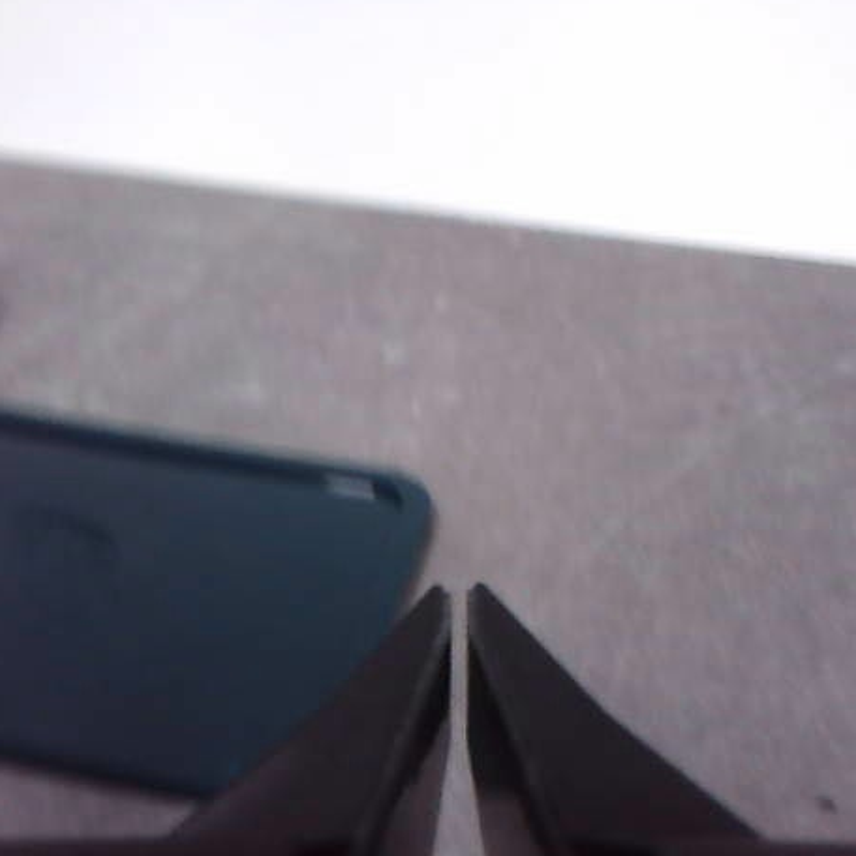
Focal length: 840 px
Operator: How far am I from the tray seen at <104, 580>, measured at the fingertips? Roughly is fine.
Robot: 22 cm
